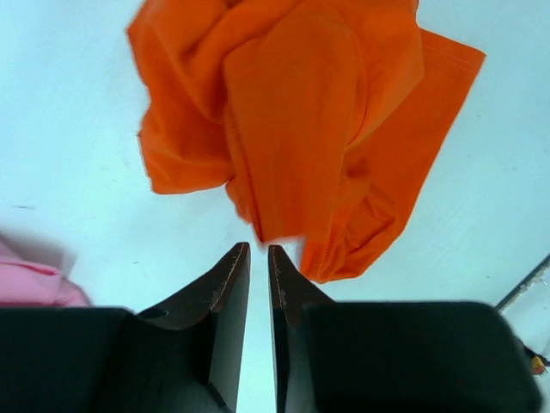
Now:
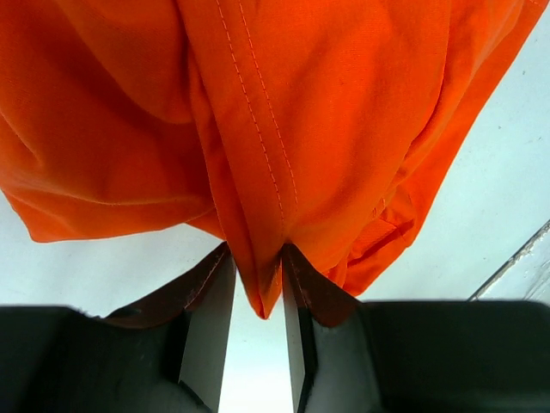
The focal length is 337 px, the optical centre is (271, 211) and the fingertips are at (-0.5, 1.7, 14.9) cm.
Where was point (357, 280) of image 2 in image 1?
[354, 264]
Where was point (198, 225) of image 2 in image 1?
[231, 196]
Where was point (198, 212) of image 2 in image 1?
[229, 176]
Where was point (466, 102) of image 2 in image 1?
[426, 133]
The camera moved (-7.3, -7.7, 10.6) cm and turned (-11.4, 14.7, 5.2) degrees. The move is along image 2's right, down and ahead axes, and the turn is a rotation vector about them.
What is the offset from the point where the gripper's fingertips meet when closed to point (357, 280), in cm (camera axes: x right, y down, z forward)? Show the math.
Match in image 1: (354, 264)
Lens distortion: small
With the camera's turn undone = (354, 264) rotated by (11.4, -14.7, -5.2) degrees = (267, 192)
Disparity in x = 267 - 357 = -90 px
Pixels from centre = 267 - 271 = -4 px
Depth = (focal length * move right - pixels from centre * move ahead) / disparity = (337 * (-7.3) - (-4) * 10.6) / (-90) = (-2460.1 - (-42.4)) / (-90) = -2417.7 / (-90) = 26.9 cm
Right of the camera = (x - centre x) * depth / focal length = (357 - 271) * 26.9 / 337 = 6.9 cm
Down from the camera = (y - centre y) * depth / focal length = (280 - 211) * 26.9 / 337 = 5.5 cm
From the fingertips = (right, down, depth) - fingertips = (6.9, 5.5, 26.9) - (-0.5, 1.7, 14.9) = (7.4, 3.8, 12.0) cm
If I closed now, would that point be between the fingertips? no
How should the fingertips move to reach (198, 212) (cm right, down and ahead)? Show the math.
Match in image 1: (229, 176)
Lens distortion: small
With the camera's turn undone = (229, 176) rotated by (11.4, -14.7, -5.2) degrees = (125, 109)
Disparity in y = 109 - 212 = -103 px
Pixels from centre = 109 - 211 = -102 px
Depth = (focal length * move down - pixels from centre * move ahead) / disparity = (337 * (-7.7) - (-102) * 10.6) / (-103) = (-2594.9 - (-1081.2)) / (-103) = -1513.7 / (-103) = 14.7 cm
Right of the camera = (x - centre x) * depth / focal length = (198 - 271) * 14.7 / 337 = -3.2 cm
Down from the camera = (y - centre y) * depth / focal length = (212 - 211) * 14.7 / 337 = 0.0 cm
From the fingertips = (right, down, depth) - fingertips = (-3.2, 0.0, 14.7) - (-0.5, 1.7, 14.9) = (-2.7, -1.7, -0.2) cm
If I closed now, would that point be between the fingertips? maybe
